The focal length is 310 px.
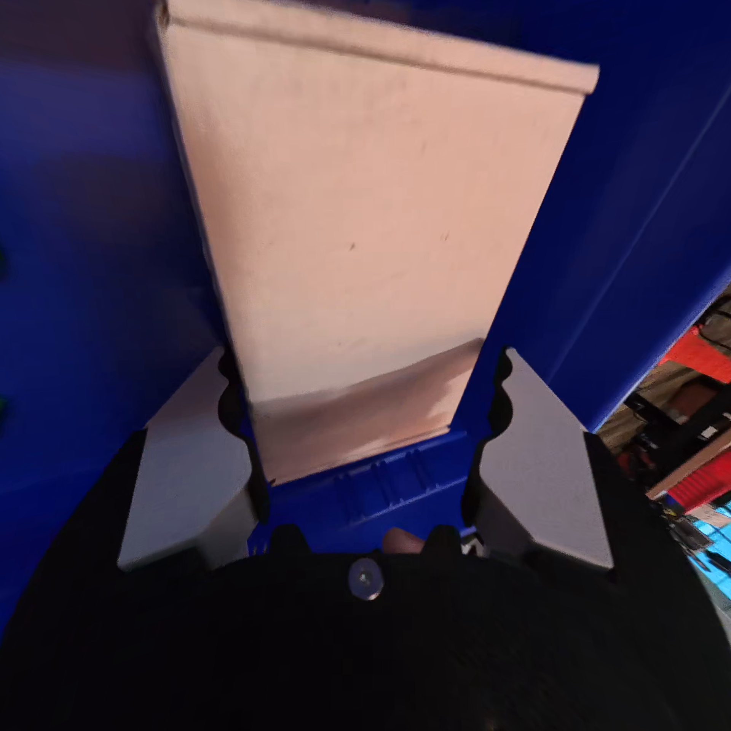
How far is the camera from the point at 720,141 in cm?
7.5

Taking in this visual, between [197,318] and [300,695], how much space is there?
0.13 metres

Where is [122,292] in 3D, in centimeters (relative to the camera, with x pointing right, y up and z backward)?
(-9.5, 2.8, -11.9)

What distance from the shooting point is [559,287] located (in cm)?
12.0

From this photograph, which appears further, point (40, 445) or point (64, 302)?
point (40, 445)

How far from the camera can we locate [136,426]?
0.16 m

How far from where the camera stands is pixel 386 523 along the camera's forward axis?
162mm

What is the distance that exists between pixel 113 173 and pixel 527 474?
149 millimetres

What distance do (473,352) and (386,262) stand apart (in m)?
0.07

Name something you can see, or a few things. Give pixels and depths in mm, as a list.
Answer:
- closed brown mailer box (364, 221): 83 mm
- blue bin (617, 205): 97 mm

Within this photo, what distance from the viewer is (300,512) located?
161 millimetres

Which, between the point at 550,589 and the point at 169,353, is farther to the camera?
the point at 169,353

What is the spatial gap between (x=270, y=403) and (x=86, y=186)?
3.54 inches

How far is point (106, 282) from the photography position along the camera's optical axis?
0.379ft

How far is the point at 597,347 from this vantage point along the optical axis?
11.6cm

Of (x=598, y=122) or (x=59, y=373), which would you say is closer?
(x=598, y=122)

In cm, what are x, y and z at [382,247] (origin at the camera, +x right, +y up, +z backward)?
(0.5, 3.5, -9.0)

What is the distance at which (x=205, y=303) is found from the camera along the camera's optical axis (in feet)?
0.44
